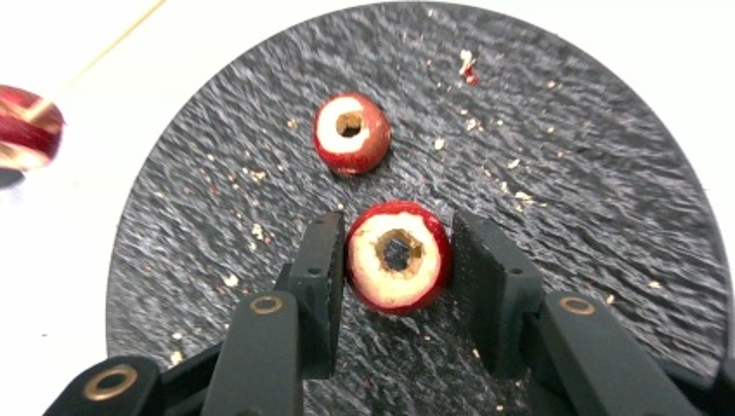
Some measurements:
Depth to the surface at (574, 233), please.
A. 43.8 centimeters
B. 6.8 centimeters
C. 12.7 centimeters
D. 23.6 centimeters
C
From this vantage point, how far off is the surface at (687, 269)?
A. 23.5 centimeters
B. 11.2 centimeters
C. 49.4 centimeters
B
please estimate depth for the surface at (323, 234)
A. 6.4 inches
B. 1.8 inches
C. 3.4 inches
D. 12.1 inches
C
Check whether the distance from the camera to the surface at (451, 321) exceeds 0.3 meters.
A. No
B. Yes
A
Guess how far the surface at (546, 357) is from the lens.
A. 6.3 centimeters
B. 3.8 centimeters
A
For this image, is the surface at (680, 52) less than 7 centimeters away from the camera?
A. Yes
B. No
B
